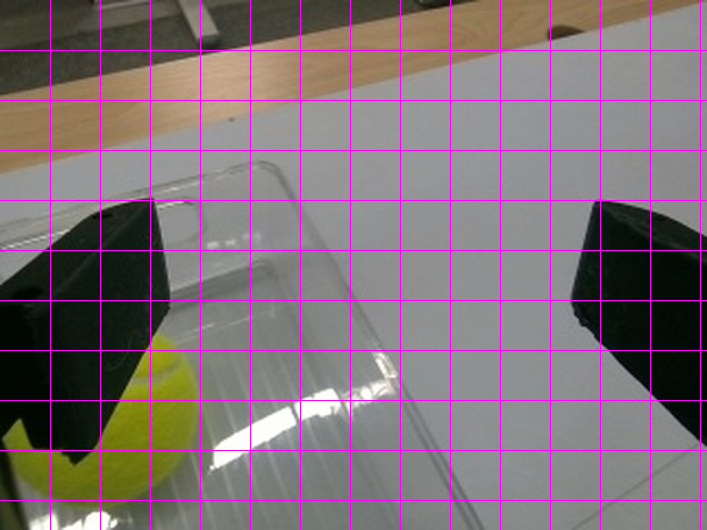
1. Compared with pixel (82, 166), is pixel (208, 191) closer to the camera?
Yes
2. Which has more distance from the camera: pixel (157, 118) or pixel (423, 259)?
Pixel (157, 118)
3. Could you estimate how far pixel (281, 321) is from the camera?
246 mm
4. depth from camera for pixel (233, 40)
1435 mm
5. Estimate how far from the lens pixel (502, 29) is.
462 mm
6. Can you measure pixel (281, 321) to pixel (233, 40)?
1422 mm
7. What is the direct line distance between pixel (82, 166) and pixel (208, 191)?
133 mm
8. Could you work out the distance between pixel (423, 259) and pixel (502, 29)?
307 mm
